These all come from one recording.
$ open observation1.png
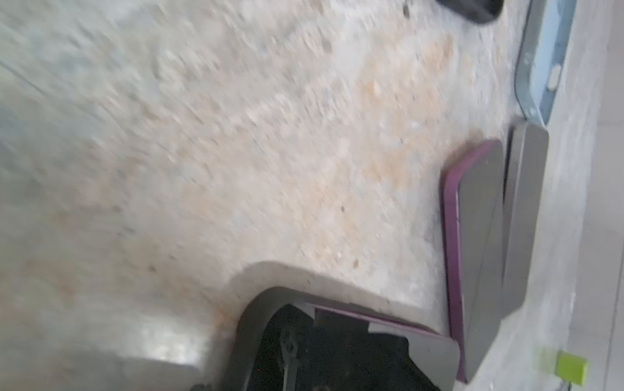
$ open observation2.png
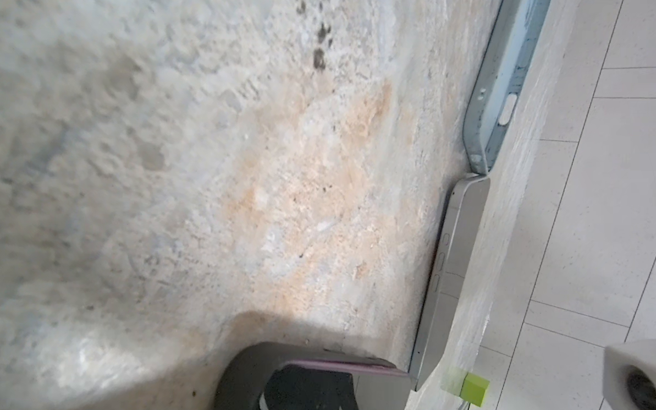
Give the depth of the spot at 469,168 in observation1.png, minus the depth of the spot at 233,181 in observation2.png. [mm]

112 millimeters.

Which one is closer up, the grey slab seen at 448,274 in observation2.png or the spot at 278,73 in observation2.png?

The spot at 278,73 in observation2.png.

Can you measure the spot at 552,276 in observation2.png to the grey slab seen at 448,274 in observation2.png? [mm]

482 millimeters.

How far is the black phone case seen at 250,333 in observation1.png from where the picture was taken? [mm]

95 millimeters.

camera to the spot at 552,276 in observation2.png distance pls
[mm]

658 millimeters.

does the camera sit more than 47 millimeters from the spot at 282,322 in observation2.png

Yes.

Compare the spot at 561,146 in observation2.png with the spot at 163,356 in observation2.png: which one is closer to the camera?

The spot at 163,356 in observation2.png.

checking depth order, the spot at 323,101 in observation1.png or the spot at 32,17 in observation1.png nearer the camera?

The spot at 32,17 in observation1.png.

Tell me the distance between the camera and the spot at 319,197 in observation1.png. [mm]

124 millimeters.

